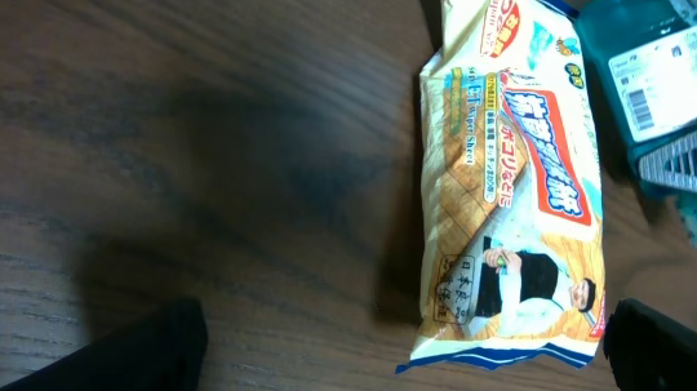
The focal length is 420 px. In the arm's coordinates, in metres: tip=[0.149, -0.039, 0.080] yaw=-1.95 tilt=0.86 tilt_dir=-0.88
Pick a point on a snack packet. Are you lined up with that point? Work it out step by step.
Snack packet: at (513, 262)
Spot straight below the gripper: (291, 306)
Gap right in the picture ≈ 0.076 m
Gap up in the picture ≈ 0.018 m
Picture right, in the arm's axes = (cos(yaw), sin(yaw)) = (cos(-1.95), sin(-1.95)) = (-0.370, -0.929)
Picture up, in the arm's axes = (-sin(yaw), cos(yaw)) = (0.929, -0.370)
Move = gap right × picture right + gap up × picture up = 0.076 × (-0.370, -0.929) + 0.018 × (0.929, -0.370) = (-0.011, -0.077) m
Target = tip + move = (0.149, -0.039) + (-0.011, -0.077) = (0.138, -0.116) m
Length of the move = √((-0.011)² + (-0.077)²) = 0.078 m
Lined up (within 0.02 m)? 0.078 ≥ 0.02, so no
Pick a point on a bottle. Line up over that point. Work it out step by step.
Bottle: at (653, 57)
Spot straight below the gripper: (291, 306)
Gap right in the picture ≈ 0.187 m
Gap up in the picture ≈ 0.140 m
Picture right, in the arm's axes = (cos(yaw), sin(yaw)) = (cos(-1.95), sin(-1.95)) = (-0.370, -0.929)
Picture up, in the arm's axes = (-sin(yaw), cos(yaw)) = (0.929, -0.370)
Move = gap right × picture right + gap up × picture up = 0.187 × (-0.370, -0.929) + 0.140 × (0.929, -0.370) = (0.061, -0.226) m
Target = tip + move = (0.149, -0.039) + (0.061, -0.226) = (0.210, -0.265) m
Length of the move = √(0.061² + (-0.226)²) = 0.234 m
Lined up before the move (within 0.02 m)? 0.234 ≥ 0.02, so no
